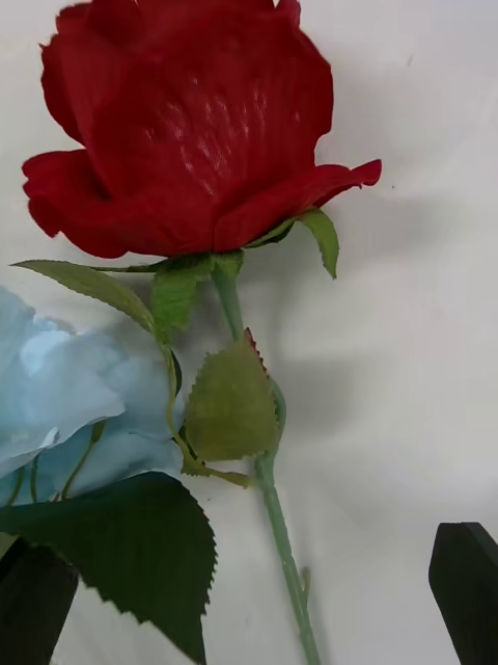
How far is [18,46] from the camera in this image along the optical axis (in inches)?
5.90

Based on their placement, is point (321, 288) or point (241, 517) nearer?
point (321, 288)

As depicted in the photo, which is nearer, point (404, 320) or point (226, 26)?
point (226, 26)

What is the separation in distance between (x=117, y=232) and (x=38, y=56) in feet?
0.34

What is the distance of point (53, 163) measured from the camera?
0.347 ft

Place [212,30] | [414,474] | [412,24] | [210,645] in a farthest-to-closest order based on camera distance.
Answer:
[210,645]
[414,474]
[412,24]
[212,30]

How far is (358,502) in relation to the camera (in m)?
0.15

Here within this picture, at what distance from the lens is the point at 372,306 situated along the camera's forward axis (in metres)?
0.14

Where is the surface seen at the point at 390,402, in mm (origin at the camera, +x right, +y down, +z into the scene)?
(51, 24, 141)

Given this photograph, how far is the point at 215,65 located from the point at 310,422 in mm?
114

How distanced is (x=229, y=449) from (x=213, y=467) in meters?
0.04

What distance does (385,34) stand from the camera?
11.9 centimetres

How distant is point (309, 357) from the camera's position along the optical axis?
145 mm

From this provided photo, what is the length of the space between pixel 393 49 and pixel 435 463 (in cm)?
13.3

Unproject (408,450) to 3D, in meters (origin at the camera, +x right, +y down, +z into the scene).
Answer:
(0.058, 0.041, 0.143)

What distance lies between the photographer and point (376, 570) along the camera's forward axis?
0.16 metres

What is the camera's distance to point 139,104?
85mm

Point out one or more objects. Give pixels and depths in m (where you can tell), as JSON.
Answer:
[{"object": "rose", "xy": [187, 126], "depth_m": 0.087}, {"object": "dark leaf", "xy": [136, 540]}]
